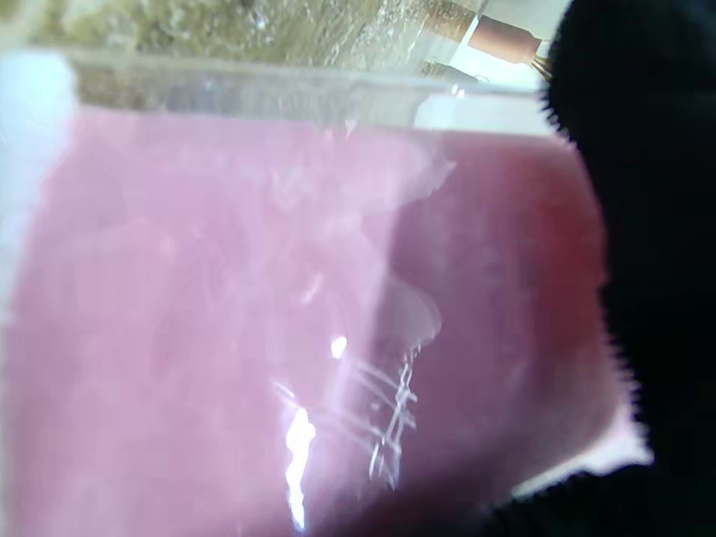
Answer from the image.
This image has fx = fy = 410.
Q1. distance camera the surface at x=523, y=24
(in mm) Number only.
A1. 690

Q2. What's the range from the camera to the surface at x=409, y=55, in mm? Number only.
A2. 285

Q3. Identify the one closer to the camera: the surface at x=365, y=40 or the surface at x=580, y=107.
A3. surface at x=580, y=107

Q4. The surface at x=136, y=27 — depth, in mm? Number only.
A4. 72

